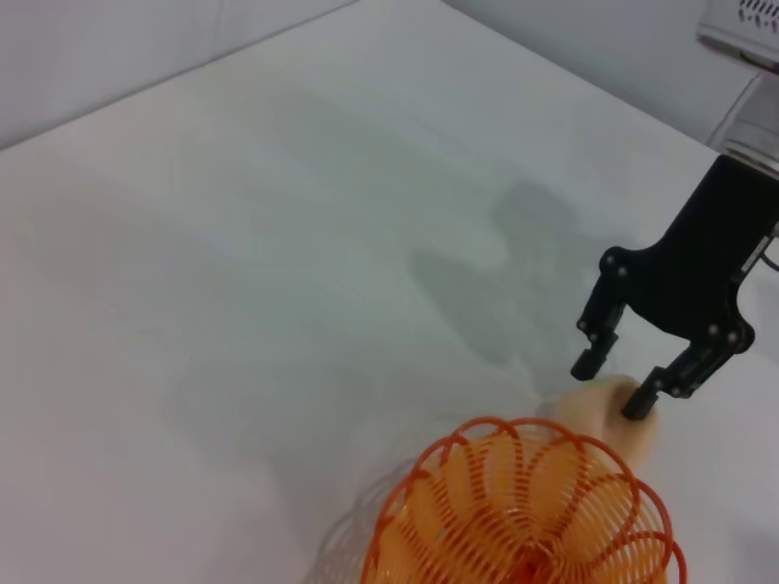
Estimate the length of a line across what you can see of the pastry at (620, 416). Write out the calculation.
Real size ≈ 5.4 cm
Edge pixels: (576, 388), (655, 438)
Size in the image = √((655 − 576)² + (438 − 388)²) = 93 px
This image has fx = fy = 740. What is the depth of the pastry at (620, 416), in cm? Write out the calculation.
Distance from the camera = focal length × real size ÷ size in the image = 740 × 5.4 ÷ 93 = 43.0 cm
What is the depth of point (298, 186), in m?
0.525
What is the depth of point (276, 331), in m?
0.423
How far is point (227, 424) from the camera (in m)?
0.370
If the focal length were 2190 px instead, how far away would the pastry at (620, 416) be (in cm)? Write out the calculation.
Distance from the camera = focal length × real size ÷ size in the image = 2190 × 5.4 ÷ 93 = 127.2 cm
